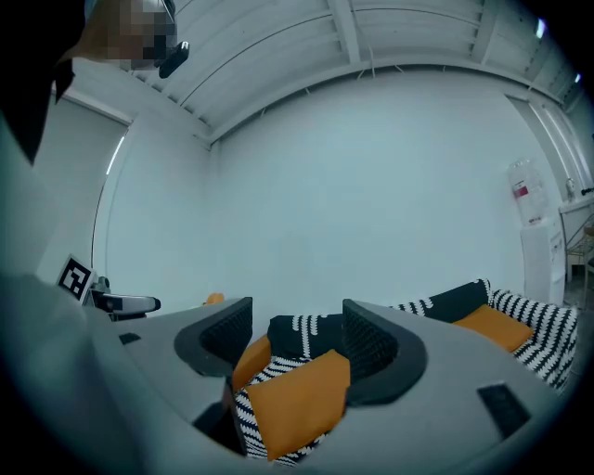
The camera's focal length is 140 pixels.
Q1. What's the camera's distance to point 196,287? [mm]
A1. 1067

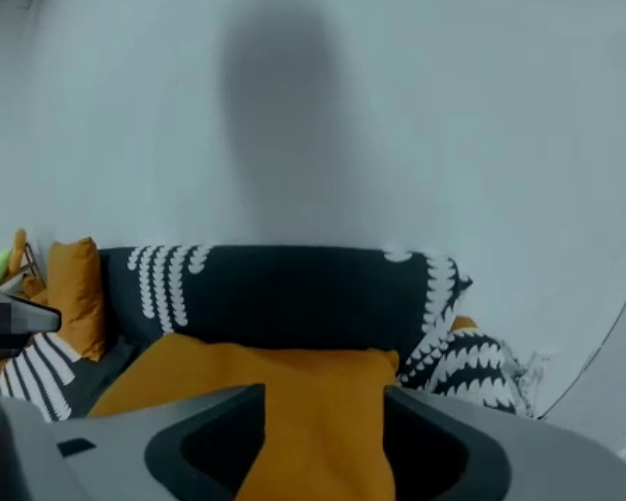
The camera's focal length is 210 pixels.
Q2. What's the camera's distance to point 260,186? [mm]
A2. 382

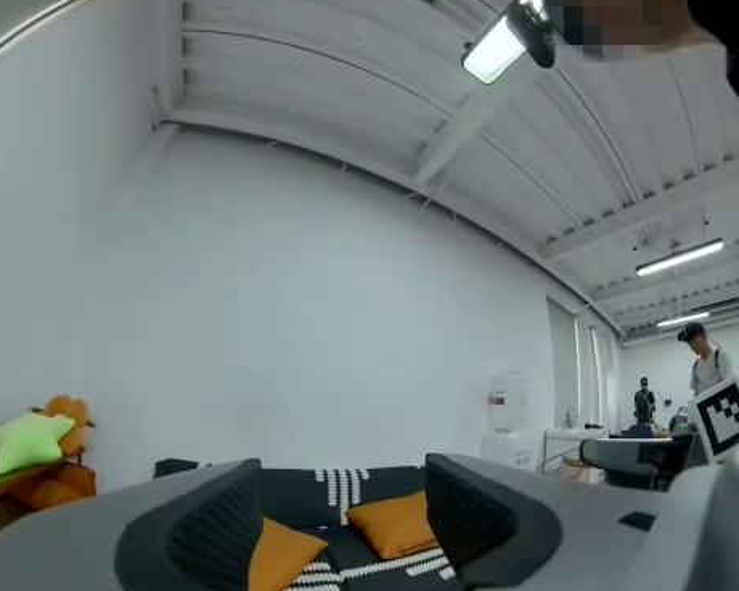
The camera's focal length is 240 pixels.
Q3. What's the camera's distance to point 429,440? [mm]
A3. 1339

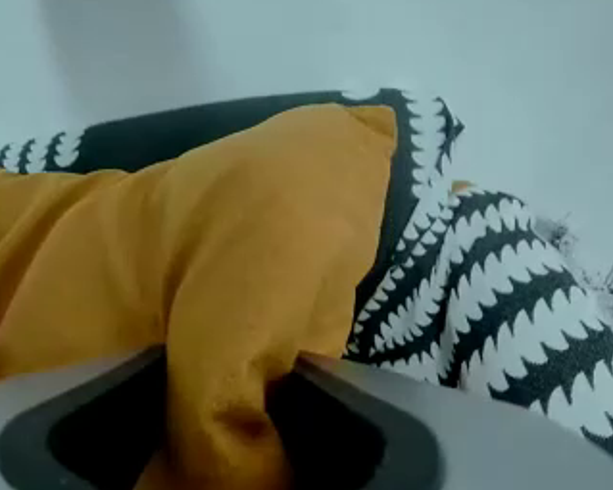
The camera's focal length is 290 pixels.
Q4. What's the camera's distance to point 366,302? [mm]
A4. 363

